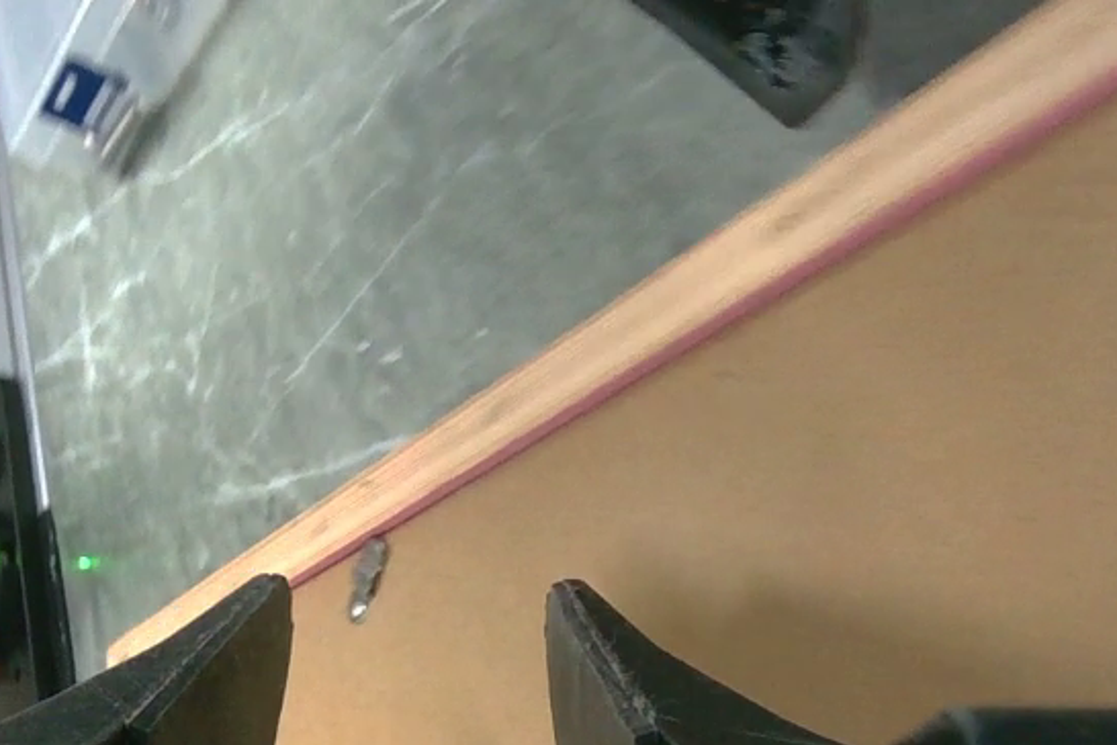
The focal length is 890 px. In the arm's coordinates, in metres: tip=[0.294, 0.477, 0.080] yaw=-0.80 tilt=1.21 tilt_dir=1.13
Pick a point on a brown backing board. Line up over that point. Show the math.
Brown backing board: pixel (937, 500)
Going straight down, the gripper lands at: (591, 611)
Error right in the image ≈ 0.068 m
Error up in the image ≈ 0.016 m
Image right, in the arm's axes = (cos(yaw), sin(yaw)) = (cos(-0.80), sin(-0.80)) = (0.697, -0.717)
Image up, in the arm's axes = (-sin(yaw), cos(yaw)) = (0.717, 0.697)
Move = error right · image right + error up · image up = 0.068 · (0.697, -0.717) + 0.016 · (0.717, 0.697) = (0.059, -0.038) m
Target = tip + move = (0.294, 0.477) + (0.059, -0.038) = (0.353, 0.439) m
Distance to move = √(0.059² + (-0.038)²) = 0.070 m
Lined up before the move (within 0.02 m)? 0.070 ≥ 0.02, so no
